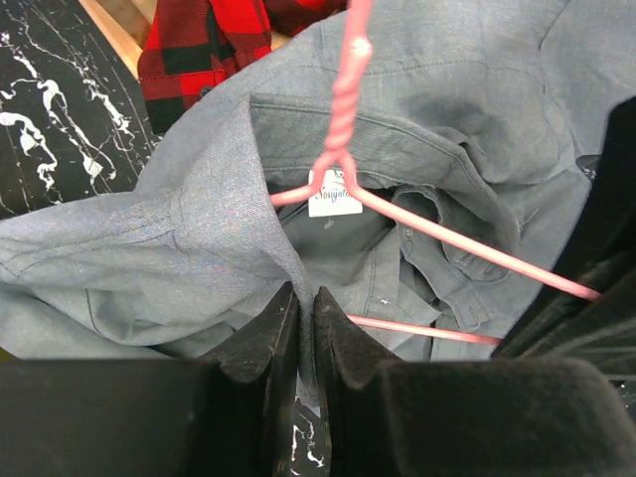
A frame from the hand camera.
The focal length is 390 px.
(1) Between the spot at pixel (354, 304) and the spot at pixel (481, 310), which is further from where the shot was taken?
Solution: spot at pixel (481, 310)
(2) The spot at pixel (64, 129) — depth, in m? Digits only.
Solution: 0.342
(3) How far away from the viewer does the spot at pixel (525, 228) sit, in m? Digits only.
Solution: 0.294
